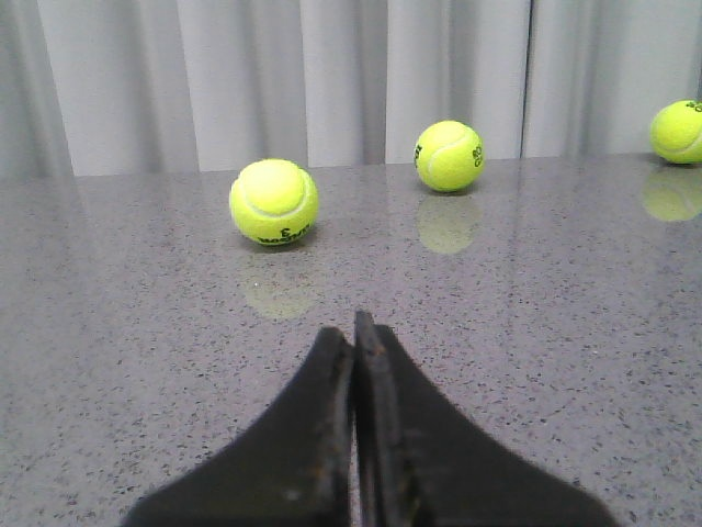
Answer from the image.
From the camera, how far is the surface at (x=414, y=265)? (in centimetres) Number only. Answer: 38.1
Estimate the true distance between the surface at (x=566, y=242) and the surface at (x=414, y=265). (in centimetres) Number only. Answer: 11.7
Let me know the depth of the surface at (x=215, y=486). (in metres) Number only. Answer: 0.062
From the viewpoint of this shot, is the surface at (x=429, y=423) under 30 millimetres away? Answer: Nope.
